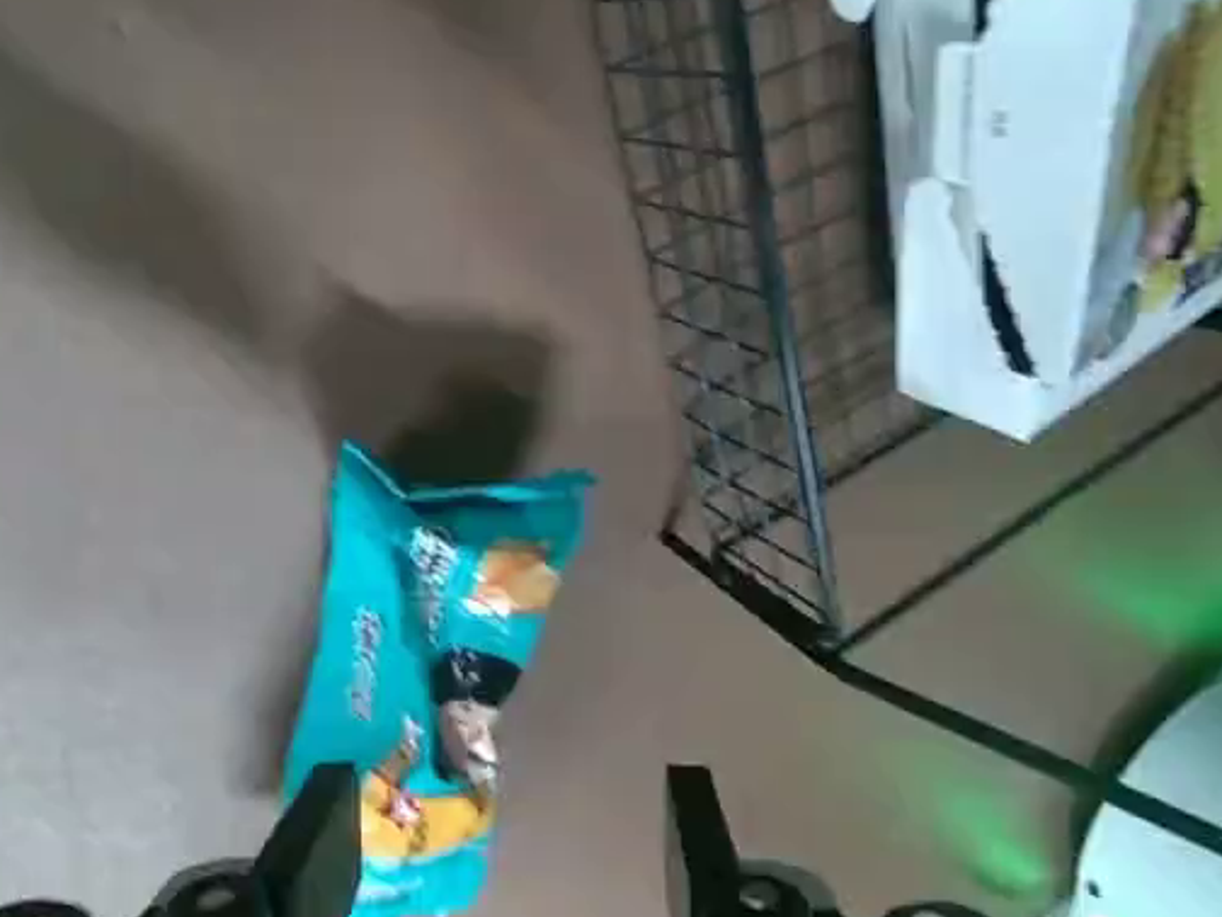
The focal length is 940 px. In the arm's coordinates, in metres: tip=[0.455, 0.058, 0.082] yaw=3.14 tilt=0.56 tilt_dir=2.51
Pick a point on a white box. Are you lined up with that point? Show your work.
White box: pixel (1075, 129)
Going straight down, the gripper lands at: (436, 674)
Error right in the picture: about 0.127 m
Error up in the picture: about 0.098 m
Picture right, in the arm's axes = (cos(yaw), sin(yaw)) = (cos(3.14), sin(3.14)) = (-1.000, 0.002)
Picture up, in the arm's axes = (-sin(yaw), cos(yaw)) = (-0.002, -1.000)
Move = error right * picture right + error up * picture up = 0.127 * (-1.000, 0.002) + 0.098 * (-0.002, -1.000) = (-0.127, -0.098) m
Target = tip + move = (0.455, 0.058) + (-0.127, -0.098) = (0.328, -0.040) m
Length of the move = sqrt((-0.127)^2 + (-0.098)^2) = 0.160 m
Lined up (within 0.02 m)? 0.160 >= 0.02, so no
